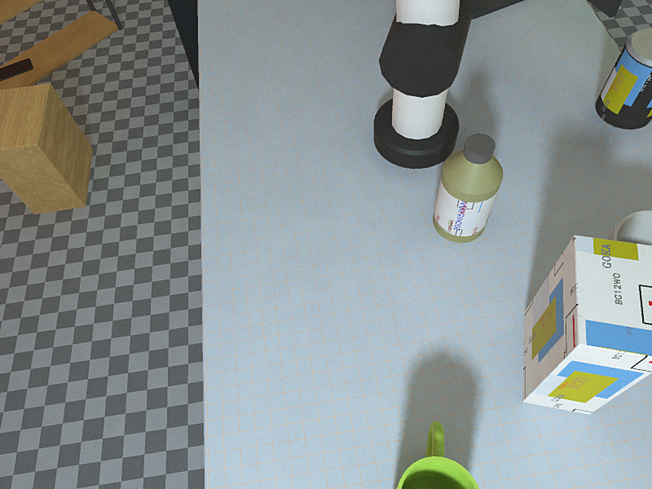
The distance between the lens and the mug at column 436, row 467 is 44.4cm.
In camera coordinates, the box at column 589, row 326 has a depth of 39.7cm.
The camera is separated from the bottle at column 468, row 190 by 54.7cm.
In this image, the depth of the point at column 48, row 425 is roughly 136.6cm.
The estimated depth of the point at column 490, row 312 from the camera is 58.0cm.
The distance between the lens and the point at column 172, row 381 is 140.8cm.
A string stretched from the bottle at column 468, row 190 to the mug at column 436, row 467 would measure 27.3cm.
